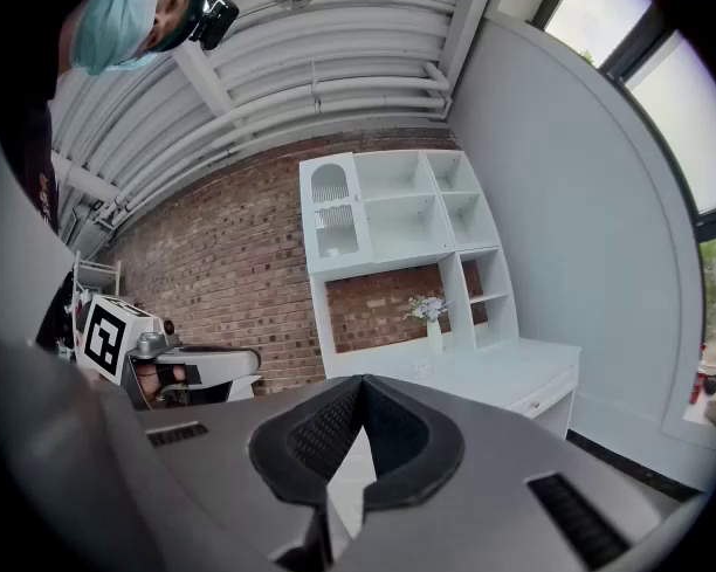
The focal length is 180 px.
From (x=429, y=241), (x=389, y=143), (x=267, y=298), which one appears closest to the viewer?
(x=429, y=241)

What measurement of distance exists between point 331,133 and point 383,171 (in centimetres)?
78.3

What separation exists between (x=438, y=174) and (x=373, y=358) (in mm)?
1308

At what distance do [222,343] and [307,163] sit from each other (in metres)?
1.345

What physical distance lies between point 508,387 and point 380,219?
103.6 cm

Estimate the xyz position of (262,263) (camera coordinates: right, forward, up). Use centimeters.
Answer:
(-66.9, 115.9, 15.8)

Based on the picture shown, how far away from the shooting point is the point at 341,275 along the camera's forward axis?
3.079ft

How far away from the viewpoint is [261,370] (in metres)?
1.068

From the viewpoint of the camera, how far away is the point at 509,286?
0.773m

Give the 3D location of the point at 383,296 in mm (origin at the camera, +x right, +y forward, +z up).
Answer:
(158, 1098, -66)

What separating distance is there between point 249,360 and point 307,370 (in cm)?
105.3

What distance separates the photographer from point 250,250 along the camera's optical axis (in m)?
1.176

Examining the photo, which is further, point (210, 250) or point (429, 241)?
point (210, 250)

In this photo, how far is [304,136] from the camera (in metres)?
1.295

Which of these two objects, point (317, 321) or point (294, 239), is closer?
point (317, 321)

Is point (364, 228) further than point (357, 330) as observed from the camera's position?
No

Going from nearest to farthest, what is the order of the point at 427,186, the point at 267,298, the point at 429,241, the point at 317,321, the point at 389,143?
the point at 317,321
the point at 427,186
the point at 429,241
the point at 267,298
the point at 389,143

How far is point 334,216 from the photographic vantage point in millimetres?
827

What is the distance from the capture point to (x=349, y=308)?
109.7 cm

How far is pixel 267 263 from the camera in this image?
115.7cm

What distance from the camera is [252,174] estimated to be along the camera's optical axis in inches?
50.09

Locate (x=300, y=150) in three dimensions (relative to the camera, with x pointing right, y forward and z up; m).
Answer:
(-0.505, 1.284, 1.172)

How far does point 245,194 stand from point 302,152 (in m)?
0.596
